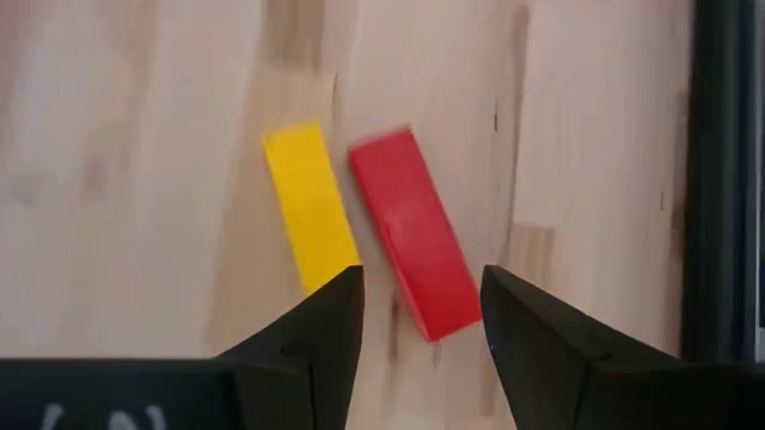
I need to know whether the red bar at pixel column 416, row 247 is too wide for fingers that open to 6.4 cm. Is it? (yes/no)
no
The location of the red bar at pixel column 416, row 247: how do I move the yellow bar at pixel column 311, row 204 there, using the camera's left/right, up/down and forward/back? (in cm) Roughly is fine.
right: 4 cm, down: 2 cm, forward: 1 cm
